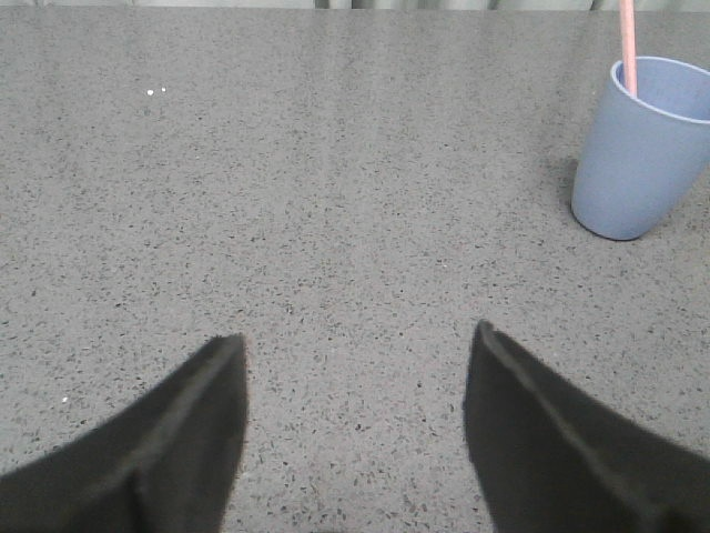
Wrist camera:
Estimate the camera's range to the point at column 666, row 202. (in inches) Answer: It's 13.9 inches away.
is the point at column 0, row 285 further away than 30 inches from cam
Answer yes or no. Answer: no
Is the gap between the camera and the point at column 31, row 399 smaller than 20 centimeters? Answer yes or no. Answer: no
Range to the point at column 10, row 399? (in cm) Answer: Looks like 26.5 centimeters.
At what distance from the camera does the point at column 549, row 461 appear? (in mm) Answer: Roughly 81 millimeters from the viewpoint.
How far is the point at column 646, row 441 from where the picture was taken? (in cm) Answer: Close to 7.3 centimeters.
